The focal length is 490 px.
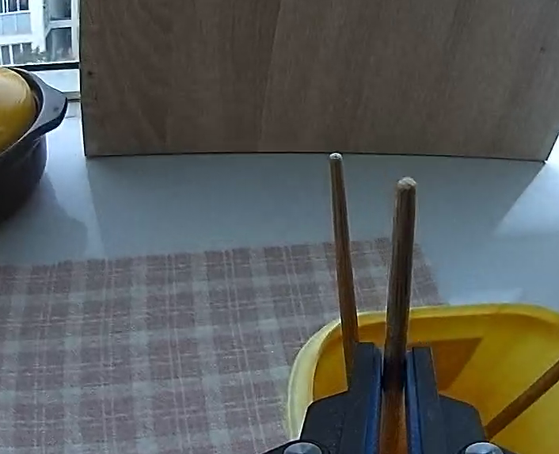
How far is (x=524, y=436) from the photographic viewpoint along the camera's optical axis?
0.722ft

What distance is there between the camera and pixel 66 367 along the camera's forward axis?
0.970ft

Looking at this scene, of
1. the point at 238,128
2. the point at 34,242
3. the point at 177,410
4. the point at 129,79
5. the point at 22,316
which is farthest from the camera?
the point at 238,128

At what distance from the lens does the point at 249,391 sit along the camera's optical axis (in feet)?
0.996

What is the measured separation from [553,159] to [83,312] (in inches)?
23.07

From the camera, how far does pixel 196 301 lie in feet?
1.142

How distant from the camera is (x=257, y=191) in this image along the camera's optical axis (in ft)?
1.450

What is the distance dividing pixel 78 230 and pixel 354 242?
0.762 ft

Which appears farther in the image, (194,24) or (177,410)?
(194,24)

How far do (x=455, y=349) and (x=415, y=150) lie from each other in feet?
1.119

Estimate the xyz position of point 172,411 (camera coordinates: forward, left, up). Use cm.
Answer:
(28.7, 7.1, -11.3)

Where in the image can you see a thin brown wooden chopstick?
[398, 273]

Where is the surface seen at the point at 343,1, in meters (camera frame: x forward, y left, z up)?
(0.395, -0.048, 0.198)

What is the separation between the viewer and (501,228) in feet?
1.503

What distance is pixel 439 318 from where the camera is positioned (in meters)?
0.197

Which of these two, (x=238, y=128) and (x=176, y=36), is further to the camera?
(x=238, y=128)

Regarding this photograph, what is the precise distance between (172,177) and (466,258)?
27.9 centimetres

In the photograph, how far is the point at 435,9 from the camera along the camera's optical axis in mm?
411
